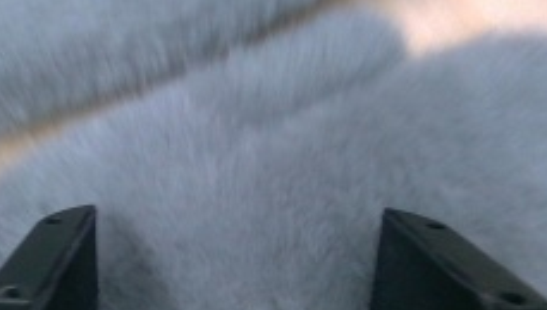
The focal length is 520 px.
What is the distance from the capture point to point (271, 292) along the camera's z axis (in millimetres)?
90

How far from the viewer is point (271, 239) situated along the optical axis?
9.4 centimetres

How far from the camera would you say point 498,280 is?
72 mm

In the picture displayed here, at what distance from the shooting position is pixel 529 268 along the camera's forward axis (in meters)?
0.10

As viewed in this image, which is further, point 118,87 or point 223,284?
point 118,87

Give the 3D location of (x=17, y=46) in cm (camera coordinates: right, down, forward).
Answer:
(-6.0, -2.6, 11.7)

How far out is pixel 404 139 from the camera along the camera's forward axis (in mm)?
105

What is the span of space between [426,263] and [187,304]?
0.04 meters

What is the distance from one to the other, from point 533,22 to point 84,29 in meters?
0.13

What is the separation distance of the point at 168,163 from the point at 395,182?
0.04 meters

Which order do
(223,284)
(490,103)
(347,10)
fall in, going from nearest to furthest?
(223,284)
(490,103)
(347,10)

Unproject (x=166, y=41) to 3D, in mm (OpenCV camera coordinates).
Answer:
(-27, -28, 130)

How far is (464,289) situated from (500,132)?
0.171ft

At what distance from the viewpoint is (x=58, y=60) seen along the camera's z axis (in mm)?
121

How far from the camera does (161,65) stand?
131 millimetres

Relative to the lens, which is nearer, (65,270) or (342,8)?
(65,270)

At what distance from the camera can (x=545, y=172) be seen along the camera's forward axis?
108mm

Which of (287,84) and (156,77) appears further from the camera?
(156,77)

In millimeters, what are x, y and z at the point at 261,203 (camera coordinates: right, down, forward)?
(-2, 9, 96)

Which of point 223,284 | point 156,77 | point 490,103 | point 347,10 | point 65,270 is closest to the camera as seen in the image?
point 65,270

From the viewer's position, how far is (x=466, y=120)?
108 mm

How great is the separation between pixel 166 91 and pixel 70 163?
3.8 cm
